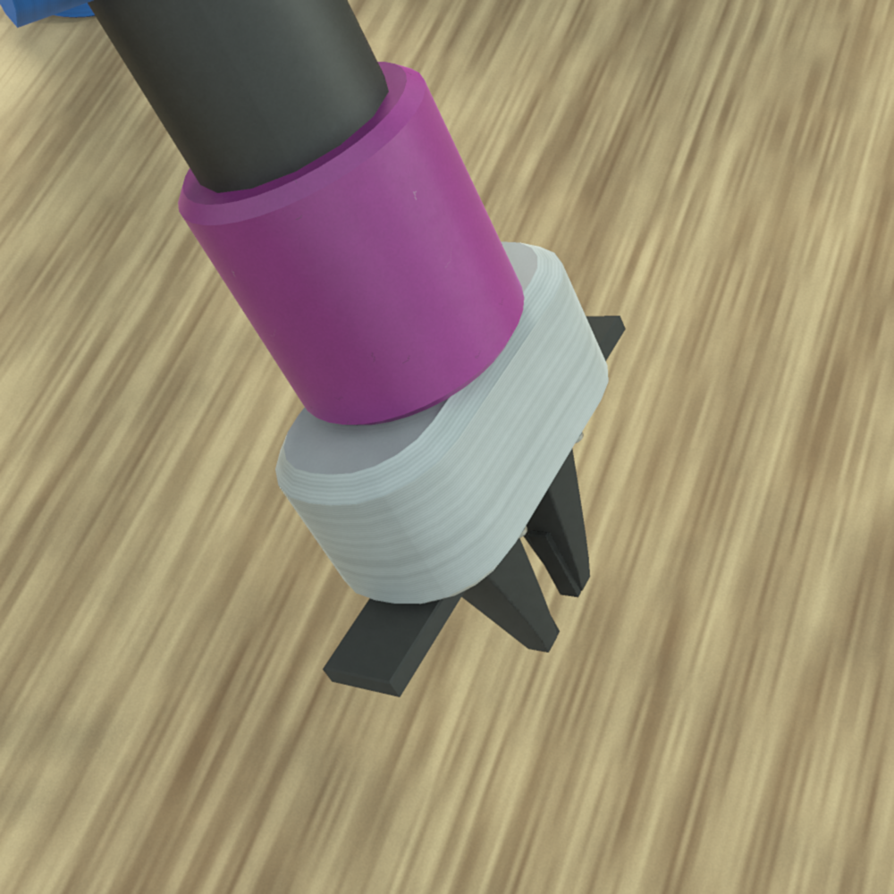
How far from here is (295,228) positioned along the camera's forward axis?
24.7 cm

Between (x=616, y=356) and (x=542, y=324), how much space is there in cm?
20.9

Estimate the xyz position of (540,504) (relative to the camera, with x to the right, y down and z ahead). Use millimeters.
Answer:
(26, 16, 339)

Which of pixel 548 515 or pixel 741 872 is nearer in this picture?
pixel 548 515

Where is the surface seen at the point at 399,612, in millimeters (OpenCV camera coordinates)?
(-12, 41, 300)

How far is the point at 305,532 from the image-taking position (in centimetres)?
46.3

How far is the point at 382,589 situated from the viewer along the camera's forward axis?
0.294 m

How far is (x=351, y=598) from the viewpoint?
0.450m

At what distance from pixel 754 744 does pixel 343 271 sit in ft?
0.835

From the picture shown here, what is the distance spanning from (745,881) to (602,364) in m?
0.191

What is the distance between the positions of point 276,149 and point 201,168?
0.064 ft

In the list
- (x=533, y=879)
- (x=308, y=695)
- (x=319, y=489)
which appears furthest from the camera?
(x=308, y=695)

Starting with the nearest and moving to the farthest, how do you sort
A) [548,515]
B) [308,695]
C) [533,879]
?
1. [548,515]
2. [533,879]
3. [308,695]

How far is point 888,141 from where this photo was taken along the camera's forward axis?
1.832 ft

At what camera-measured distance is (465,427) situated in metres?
0.276

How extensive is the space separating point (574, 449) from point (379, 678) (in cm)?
21.2

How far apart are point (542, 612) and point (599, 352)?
0.074m

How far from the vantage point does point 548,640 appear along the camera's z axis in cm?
34.6

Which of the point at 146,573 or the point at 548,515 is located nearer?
the point at 548,515

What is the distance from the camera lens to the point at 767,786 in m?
0.417

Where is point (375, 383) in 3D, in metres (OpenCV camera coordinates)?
(-0.016, -0.014, 0.271)

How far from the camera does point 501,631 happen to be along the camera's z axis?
44.4 cm
